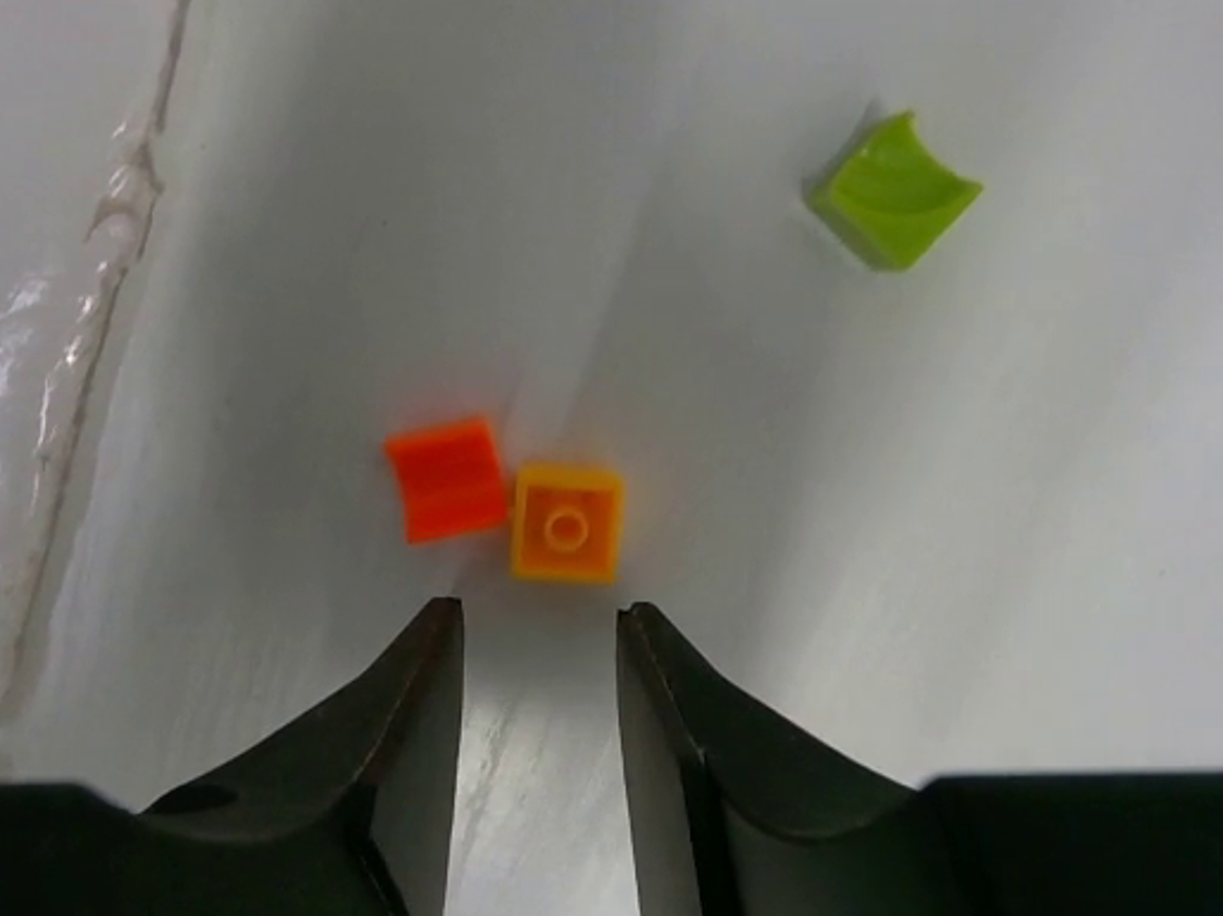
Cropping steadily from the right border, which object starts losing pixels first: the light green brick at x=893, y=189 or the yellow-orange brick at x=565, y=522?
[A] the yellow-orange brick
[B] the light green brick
B

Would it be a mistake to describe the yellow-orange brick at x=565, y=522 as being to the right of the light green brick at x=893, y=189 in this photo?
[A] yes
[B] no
A

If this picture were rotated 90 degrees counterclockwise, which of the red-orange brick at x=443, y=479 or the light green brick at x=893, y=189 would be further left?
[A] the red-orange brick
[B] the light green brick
B

